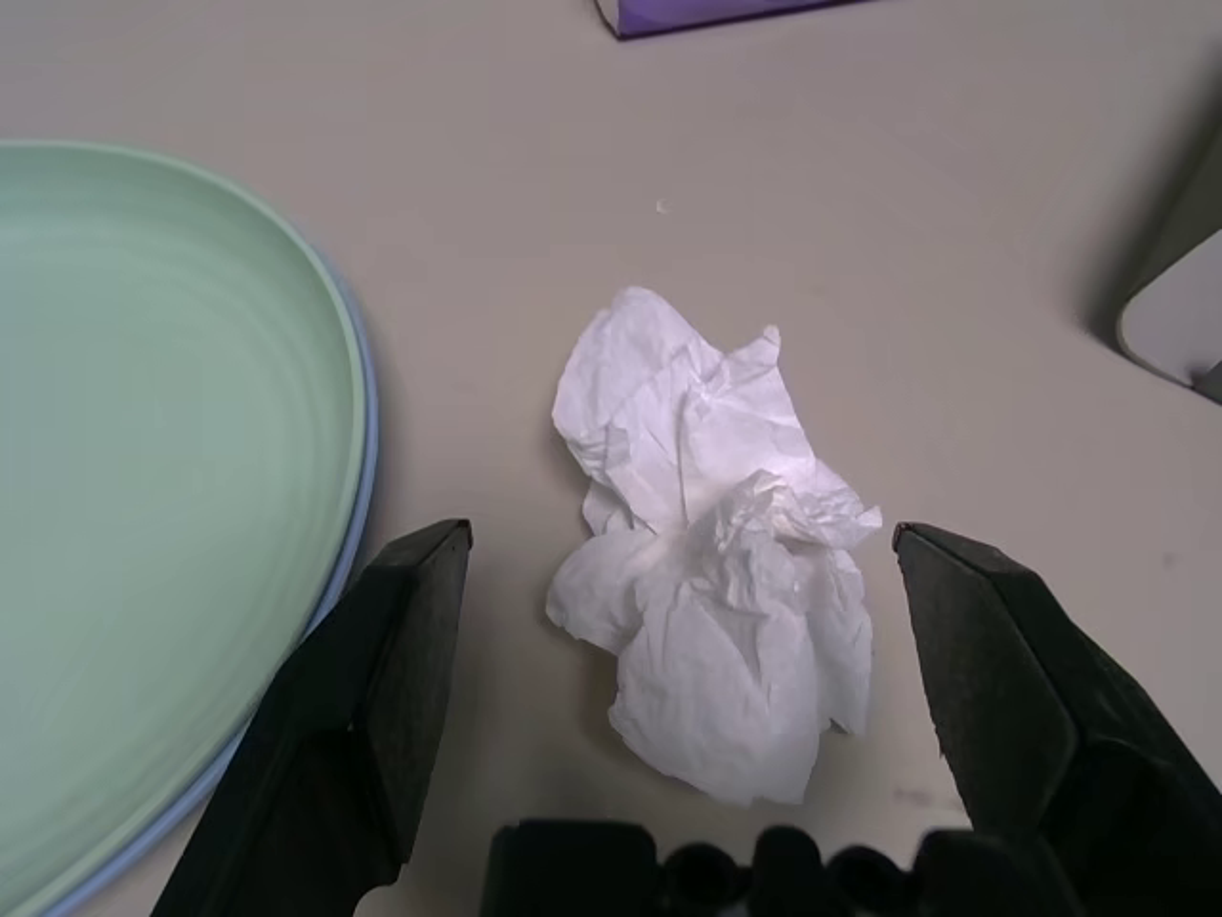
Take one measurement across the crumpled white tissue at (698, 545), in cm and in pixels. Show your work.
True size ~ 5.4 cm
Edges: (585, 541), (851, 552)
Size in the image = sqrt((851 - 585)**2 + (552 - 541)**2) = 266 px
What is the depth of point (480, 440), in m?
0.186
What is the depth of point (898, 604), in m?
0.168
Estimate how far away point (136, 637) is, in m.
0.148
